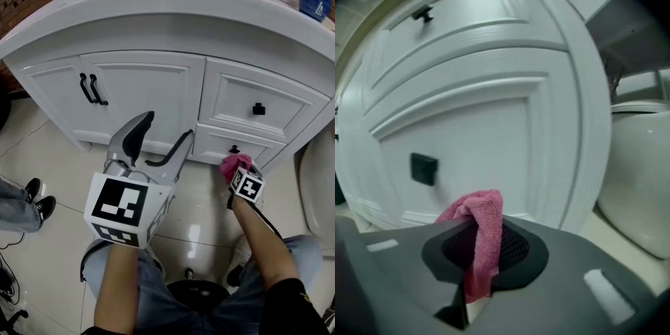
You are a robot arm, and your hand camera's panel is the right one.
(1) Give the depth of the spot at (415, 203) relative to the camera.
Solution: roughly 10.2 cm
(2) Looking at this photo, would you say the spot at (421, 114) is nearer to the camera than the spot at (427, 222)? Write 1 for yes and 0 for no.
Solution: 1
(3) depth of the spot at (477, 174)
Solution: roughly 9.7 cm
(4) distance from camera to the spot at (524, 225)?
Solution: roughly 7.8 cm
